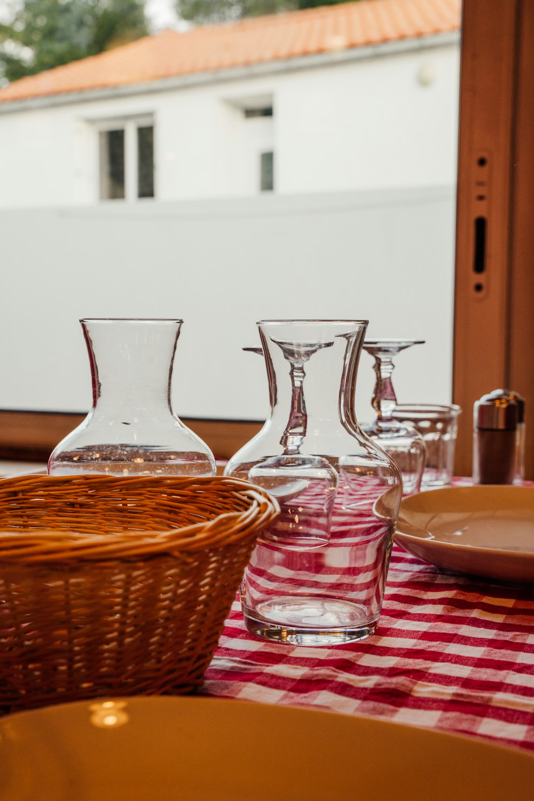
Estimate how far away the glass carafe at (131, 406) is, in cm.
82.8
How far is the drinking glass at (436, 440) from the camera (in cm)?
147.8
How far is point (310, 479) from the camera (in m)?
0.686
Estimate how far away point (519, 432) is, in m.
1.439
